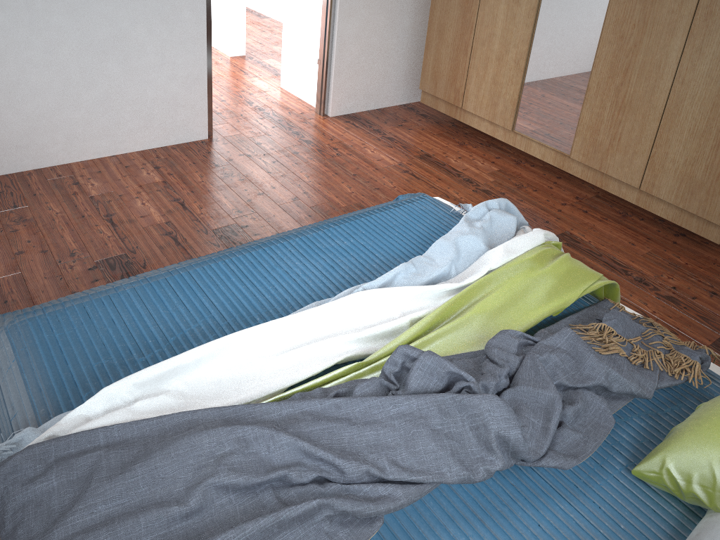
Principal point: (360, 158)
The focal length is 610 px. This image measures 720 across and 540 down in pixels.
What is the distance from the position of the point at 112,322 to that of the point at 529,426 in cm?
123

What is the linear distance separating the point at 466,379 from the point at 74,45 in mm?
2691

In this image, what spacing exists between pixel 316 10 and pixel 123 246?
2.28 metres

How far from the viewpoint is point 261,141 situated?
155 inches

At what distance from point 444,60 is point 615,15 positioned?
1.29m

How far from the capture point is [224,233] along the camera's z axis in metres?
2.92

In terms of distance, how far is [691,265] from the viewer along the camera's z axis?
3.04m

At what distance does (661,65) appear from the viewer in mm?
3041

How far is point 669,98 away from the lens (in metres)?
3.04

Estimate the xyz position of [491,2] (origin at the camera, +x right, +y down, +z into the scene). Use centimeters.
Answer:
(82, -97, 382)

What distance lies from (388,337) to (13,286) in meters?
1.56

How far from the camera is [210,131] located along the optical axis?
12.9ft

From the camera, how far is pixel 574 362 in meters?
1.72

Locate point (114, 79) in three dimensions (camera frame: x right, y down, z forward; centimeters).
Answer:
(-136, -44, 340)

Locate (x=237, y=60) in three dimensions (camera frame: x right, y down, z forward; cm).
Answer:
(-111, -89, 553)

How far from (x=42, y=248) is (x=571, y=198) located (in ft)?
9.14

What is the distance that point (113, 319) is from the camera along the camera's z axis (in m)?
1.88

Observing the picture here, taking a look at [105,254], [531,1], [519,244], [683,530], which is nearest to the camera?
[683,530]

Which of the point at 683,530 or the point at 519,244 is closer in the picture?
the point at 683,530

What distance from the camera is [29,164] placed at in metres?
3.30

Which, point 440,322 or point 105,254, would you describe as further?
point 105,254

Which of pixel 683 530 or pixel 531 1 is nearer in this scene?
pixel 683 530

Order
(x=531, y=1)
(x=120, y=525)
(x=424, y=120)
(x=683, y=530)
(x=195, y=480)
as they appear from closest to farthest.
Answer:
1. (x=120, y=525)
2. (x=195, y=480)
3. (x=683, y=530)
4. (x=531, y=1)
5. (x=424, y=120)
